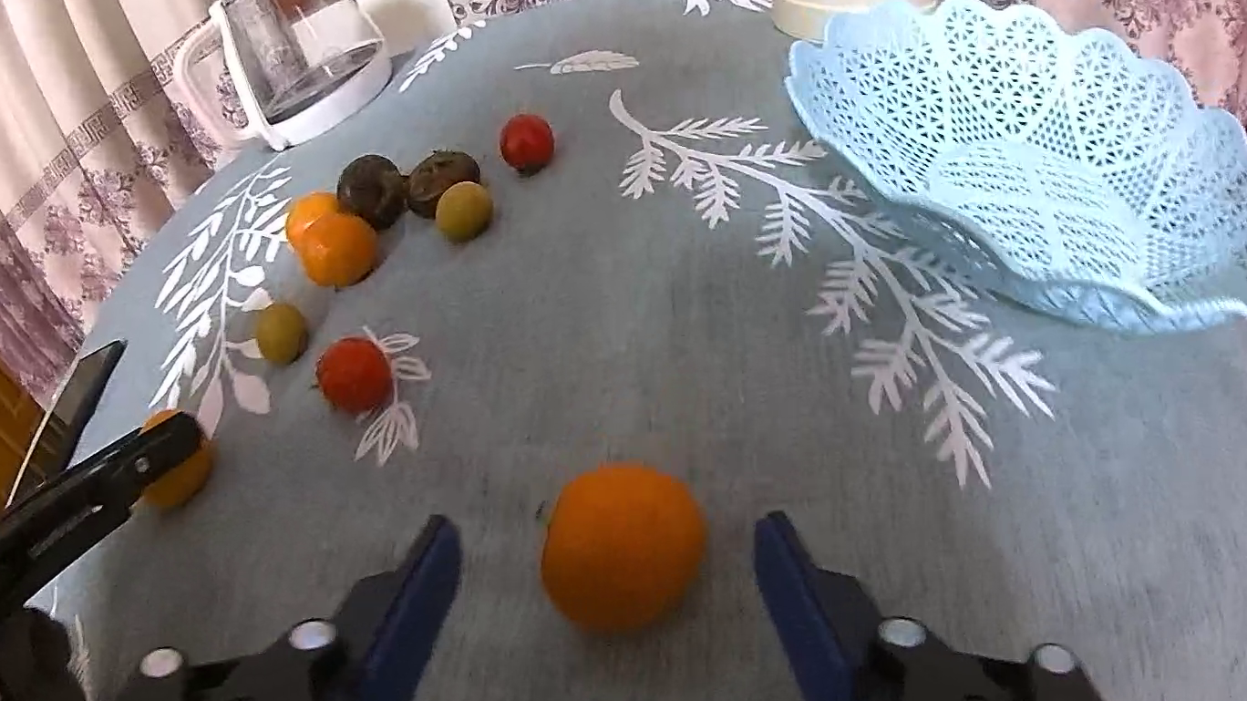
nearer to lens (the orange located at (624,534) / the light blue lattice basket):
The orange
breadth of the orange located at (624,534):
3 cm
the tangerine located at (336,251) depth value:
24 cm
